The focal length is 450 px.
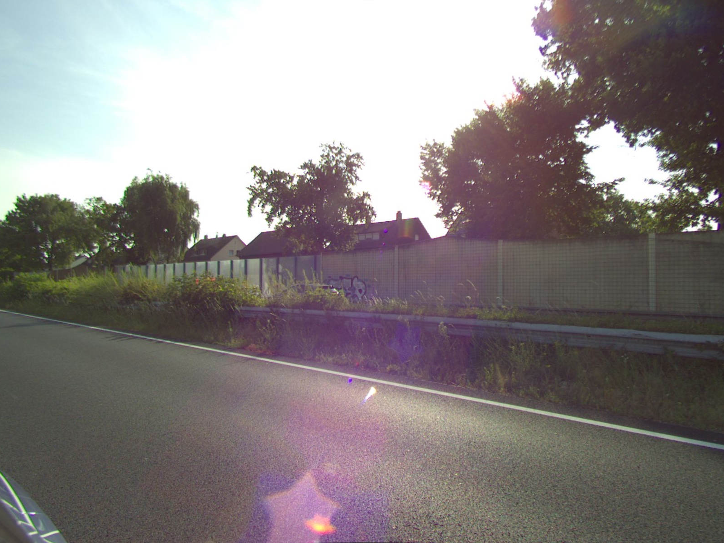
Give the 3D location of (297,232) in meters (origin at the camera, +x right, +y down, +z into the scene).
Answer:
(-5.23, -3.06, 36.69)

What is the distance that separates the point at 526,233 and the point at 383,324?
16932 mm

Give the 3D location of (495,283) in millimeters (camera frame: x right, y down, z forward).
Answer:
(6169, 541, 20689)

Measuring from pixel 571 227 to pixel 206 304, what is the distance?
64.7 feet

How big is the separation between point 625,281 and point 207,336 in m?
15.2

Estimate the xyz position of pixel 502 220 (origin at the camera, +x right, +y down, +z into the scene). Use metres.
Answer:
(7.42, -2.65, 23.69)

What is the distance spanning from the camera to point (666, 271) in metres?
16.3

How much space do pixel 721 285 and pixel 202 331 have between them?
17.0 meters

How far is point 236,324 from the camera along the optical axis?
12308mm

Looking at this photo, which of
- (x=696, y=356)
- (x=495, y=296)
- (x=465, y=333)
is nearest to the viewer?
(x=696, y=356)

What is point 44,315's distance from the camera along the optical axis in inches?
799

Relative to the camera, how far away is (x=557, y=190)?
86.3 ft

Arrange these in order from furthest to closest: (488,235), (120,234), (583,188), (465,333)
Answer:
(120,234)
(488,235)
(583,188)
(465,333)

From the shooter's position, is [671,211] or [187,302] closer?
[187,302]

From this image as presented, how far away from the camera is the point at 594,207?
2236cm

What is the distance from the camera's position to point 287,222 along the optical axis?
125ft

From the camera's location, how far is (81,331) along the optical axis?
45.2ft

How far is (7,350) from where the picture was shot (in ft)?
33.2

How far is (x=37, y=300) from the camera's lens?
2555 cm

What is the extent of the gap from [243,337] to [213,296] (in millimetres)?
3759

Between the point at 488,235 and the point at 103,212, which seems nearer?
the point at 488,235

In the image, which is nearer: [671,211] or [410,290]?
[671,211]

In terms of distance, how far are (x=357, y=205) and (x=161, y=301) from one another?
80.2ft
